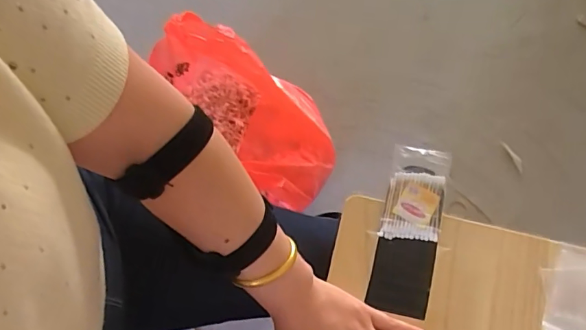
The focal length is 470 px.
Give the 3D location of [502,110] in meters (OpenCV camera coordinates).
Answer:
(0.483, -0.124, 1.093)

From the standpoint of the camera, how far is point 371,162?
43.66 inches

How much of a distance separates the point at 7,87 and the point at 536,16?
1.243 m

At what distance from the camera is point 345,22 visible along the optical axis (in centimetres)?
121.7

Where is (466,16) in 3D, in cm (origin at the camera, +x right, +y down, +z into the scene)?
(41.7, -35.6, 114.8)

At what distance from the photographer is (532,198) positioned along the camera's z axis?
1.027 metres

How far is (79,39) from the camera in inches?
9.68

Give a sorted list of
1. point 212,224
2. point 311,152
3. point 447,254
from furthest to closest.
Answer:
1. point 311,152
2. point 447,254
3. point 212,224

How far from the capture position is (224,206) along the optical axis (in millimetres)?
355

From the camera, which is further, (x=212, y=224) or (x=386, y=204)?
(x=386, y=204)

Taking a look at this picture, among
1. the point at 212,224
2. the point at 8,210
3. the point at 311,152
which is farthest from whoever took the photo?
the point at 311,152

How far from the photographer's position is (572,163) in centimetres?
105.1

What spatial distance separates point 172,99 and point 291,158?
2.040 ft

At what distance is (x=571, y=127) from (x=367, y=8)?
559 millimetres

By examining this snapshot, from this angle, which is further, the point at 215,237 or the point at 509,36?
the point at 509,36

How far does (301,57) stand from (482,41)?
436 mm

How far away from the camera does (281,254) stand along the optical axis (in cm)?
40.0

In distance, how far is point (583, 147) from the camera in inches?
41.67

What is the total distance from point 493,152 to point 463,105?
0.132 metres

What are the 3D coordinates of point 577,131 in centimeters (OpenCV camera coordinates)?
(64.0, -7.5, 107.0)

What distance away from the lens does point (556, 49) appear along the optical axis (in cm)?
114.3

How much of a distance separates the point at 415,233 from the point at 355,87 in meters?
0.727

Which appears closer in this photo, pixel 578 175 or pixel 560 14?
pixel 578 175
